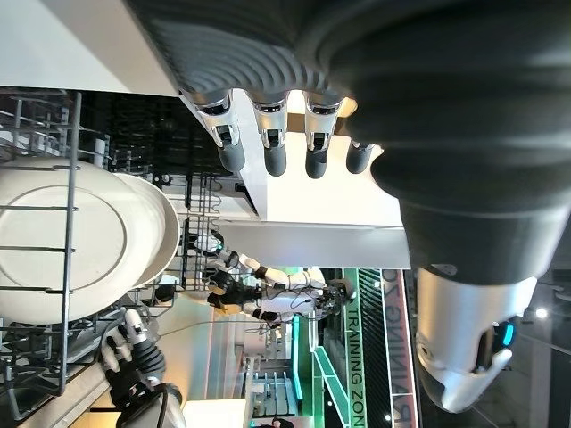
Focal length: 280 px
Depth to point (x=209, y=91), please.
approximately 11.0 cm
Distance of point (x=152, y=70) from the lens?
approximately 23.1 cm
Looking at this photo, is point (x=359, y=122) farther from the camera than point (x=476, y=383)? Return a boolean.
false
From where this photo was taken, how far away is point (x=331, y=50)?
approximately 6.6 cm
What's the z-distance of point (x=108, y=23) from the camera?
approximately 19.3 cm
